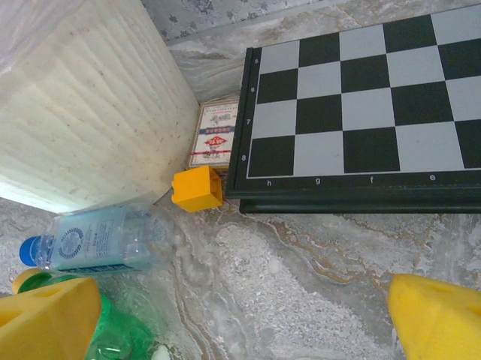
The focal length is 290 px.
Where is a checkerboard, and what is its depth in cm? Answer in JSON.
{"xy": [361, 97], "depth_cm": 25.1}
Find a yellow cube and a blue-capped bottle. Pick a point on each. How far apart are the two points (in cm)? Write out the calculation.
Yellow cube: pixel (197, 187), depth ≈ 27.9 cm
Blue-capped bottle: pixel (98, 241), depth ≈ 25.7 cm
Offset in the image plane ≈ 9.6 cm
Depth offset = 27.9 − 25.7 = 2.2 cm
Straight-line distance = √(offset in the image plane² + depth offset²) = √(9.6² + 2.2²) = 9.8 cm
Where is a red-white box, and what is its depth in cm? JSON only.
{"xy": [216, 139], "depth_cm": 31.4}
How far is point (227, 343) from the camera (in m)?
0.240
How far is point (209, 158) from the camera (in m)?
0.305
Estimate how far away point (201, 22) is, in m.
0.454
